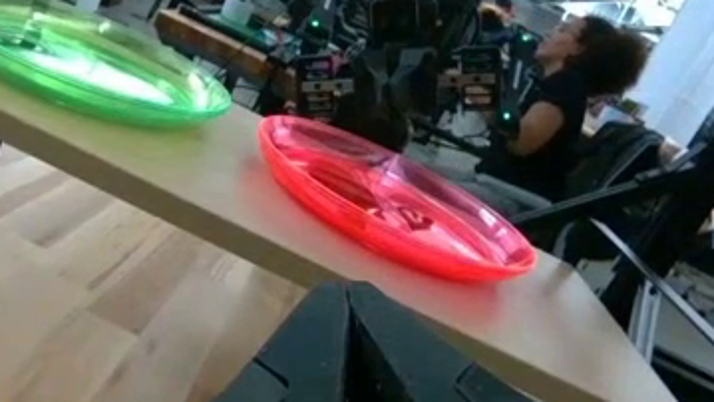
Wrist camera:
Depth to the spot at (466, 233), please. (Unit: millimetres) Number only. 361
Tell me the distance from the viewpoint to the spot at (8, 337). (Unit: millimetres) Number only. 340
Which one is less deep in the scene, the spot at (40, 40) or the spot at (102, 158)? spot at (102, 158)
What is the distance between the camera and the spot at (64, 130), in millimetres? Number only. 246
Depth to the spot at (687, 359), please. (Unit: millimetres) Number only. 845
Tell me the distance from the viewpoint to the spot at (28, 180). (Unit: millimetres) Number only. 491
